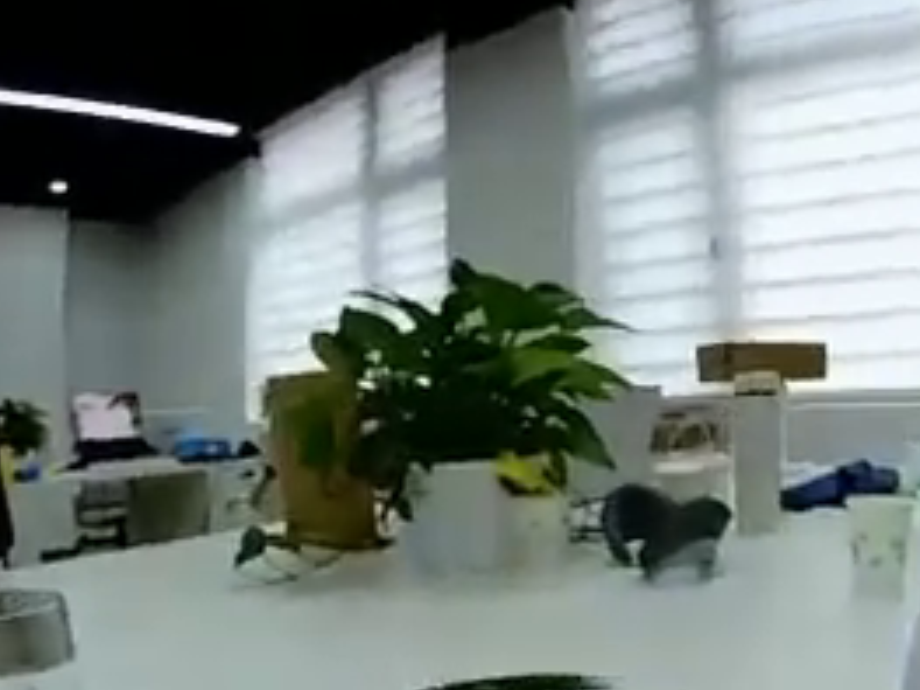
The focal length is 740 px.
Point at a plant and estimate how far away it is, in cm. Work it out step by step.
Position in the image: (480, 376)
Edges: (303, 417), (587, 354)
Apparent span = sqrt((587 - 303)^2 + (417 - 354)^2) = 291 px
True span: about 32.9 cm
Depth = focal length * true span / apparent span = 740 * 32.9 / 291 = 83.7 cm
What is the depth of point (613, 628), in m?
0.62
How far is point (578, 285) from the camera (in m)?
2.68
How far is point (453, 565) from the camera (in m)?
0.86
